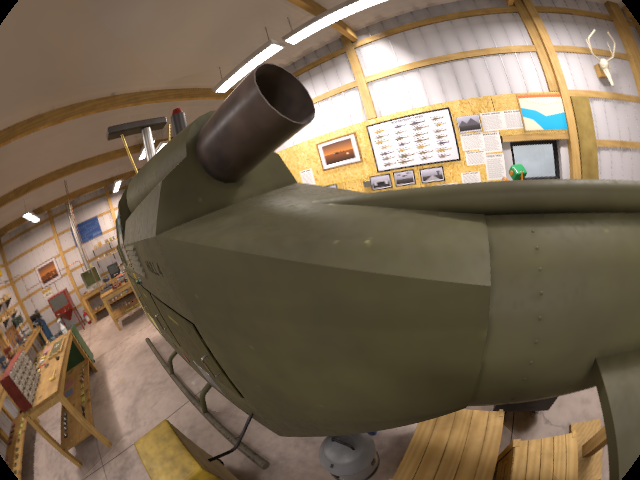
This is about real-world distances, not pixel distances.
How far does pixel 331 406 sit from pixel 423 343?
0.426 metres

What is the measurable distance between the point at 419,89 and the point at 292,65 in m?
2.138

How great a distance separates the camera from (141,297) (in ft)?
7.254

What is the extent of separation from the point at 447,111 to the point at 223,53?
9.749ft

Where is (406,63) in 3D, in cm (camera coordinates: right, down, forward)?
(113.3, -231.2, 228.0)

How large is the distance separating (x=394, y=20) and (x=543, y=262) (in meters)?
3.527

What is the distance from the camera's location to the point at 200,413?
1695 mm

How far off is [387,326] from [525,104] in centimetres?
311.0

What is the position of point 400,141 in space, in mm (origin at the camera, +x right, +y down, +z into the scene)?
(1058, -1294, 2741)

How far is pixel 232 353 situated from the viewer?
2.586 feet

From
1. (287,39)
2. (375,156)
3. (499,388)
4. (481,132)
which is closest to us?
(499,388)

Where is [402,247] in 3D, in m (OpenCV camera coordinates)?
(0.169, 0.015, 0.455)

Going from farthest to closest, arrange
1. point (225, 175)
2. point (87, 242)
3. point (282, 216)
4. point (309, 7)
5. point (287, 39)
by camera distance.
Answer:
point (87, 242) → point (287, 39) → point (309, 7) → point (225, 175) → point (282, 216)

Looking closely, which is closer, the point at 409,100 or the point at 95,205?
the point at 409,100

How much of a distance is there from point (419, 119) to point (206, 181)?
2.667m

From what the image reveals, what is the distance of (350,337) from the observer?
48.8 centimetres

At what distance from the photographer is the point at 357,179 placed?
3.328m

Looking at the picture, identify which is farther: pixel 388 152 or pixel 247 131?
pixel 388 152

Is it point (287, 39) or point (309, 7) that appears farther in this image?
point (287, 39)

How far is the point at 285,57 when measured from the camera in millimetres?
2835

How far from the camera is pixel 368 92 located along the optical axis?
2691mm

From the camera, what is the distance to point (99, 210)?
5.152 metres

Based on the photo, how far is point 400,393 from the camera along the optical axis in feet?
1.488
